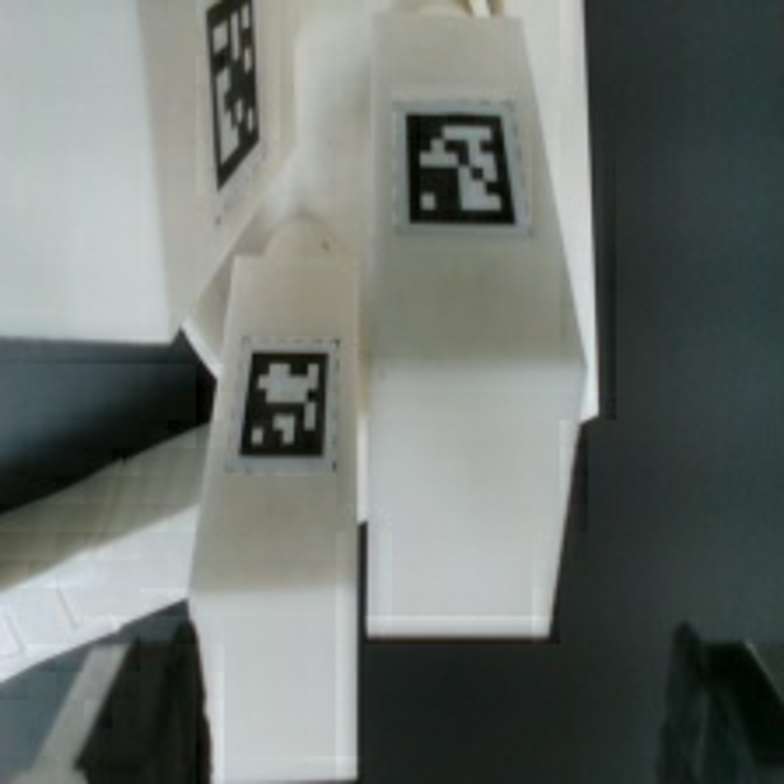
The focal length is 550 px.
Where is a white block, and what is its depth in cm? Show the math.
Pixel: (274, 582)
Opposite edges: (204, 502), (355, 502)
Apparent size = 355 − 204 = 151 px
Physical size ≈ 3.3 cm
Distance = focal length × physical size / apparent size = 550 × 3.3 / 151 = 12.0 cm
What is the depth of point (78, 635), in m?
0.198
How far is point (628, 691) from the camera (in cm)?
26.3
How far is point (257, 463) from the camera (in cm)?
12.6
